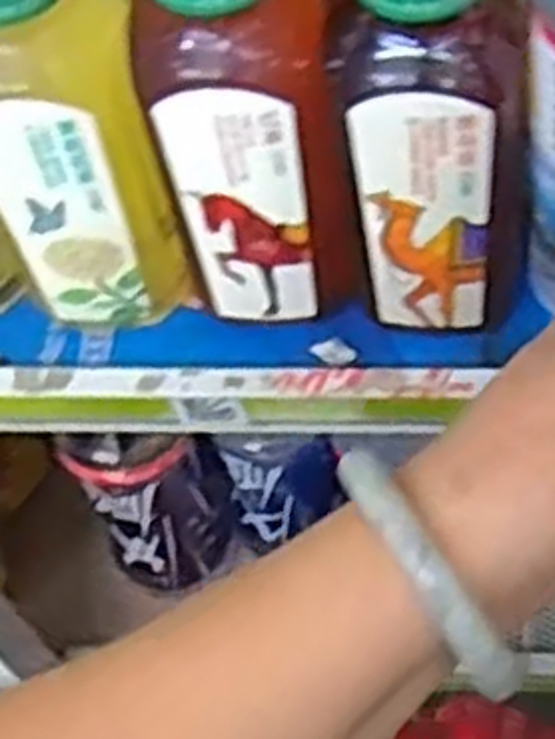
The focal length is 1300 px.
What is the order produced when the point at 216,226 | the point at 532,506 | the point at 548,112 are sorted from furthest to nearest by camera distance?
the point at 216,226, the point at 548,112, the point at 532,506

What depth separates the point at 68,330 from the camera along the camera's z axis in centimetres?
51.9

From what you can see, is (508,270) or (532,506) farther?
(508,270)

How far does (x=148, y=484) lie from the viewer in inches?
25.77

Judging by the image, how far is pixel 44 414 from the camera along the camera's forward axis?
1.623ft

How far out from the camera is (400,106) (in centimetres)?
39.4

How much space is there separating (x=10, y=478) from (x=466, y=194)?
468mm

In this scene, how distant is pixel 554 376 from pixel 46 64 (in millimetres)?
205

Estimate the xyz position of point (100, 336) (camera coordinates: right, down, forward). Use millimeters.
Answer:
(-68, -13, 517)

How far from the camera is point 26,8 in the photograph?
393 mm

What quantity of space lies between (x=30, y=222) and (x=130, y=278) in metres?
0.04

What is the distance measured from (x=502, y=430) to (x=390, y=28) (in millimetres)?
146

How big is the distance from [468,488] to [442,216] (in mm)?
143

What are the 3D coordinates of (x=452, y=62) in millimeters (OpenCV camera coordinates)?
(54, -95, 399)

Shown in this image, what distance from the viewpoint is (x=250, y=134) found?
415 mm

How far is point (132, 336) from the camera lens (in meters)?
0.51

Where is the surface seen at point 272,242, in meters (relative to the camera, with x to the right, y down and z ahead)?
(-0.001, -0.044, 0.458)

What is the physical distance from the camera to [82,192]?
445 mm

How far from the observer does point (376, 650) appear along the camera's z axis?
12.22 inches

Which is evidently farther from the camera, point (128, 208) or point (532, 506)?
point (128, 208)

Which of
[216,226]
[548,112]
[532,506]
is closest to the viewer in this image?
[532,506]
